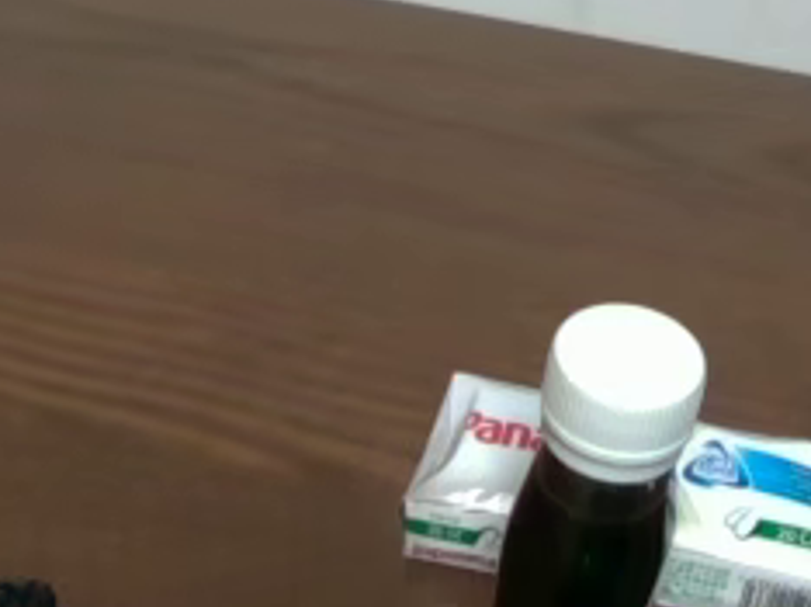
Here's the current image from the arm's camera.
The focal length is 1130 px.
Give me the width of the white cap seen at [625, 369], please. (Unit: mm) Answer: 28
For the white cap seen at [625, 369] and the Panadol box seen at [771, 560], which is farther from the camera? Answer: Panadol box
